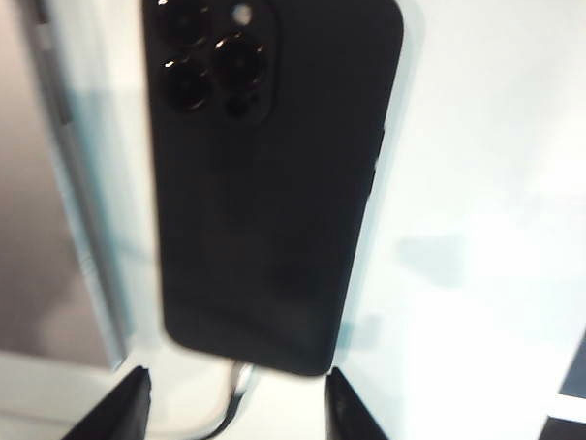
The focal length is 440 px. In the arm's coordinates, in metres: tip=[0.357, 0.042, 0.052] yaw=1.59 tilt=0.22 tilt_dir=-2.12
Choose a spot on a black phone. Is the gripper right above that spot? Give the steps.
Black phone: pixel (265, 176)
Spot straight below the gripper: (298, 233)
Gap right in the picture: about -0.012 m
Gap up in the picture: about 0.021 m
Picture right, in the arm's axes = (cos(yaw), sin(yaw)) = (cos(1.59), sin(1.59)) = (-0.019, 1.000)
Picture up, in the arm's axes = (-sin(yaw), cos(yaw)) = (-1.000, -0.019)
Move = gap right * picture right + gap up * picture up = -0.012 * (-0.019, 1.000) + 0.021 * (-1.000, -0.019) = (-0.021, -0.012) m
New position = tip + move = (0.357, 0.042) + (-0.021, -0.012) = (0.336, 0.030) m
Length of the move = sqrt((-0.021)^2 + (-0.012)^2) = 0.024 m
Lined up (within 0.02 m)? 0.024 >= 0.02, so no
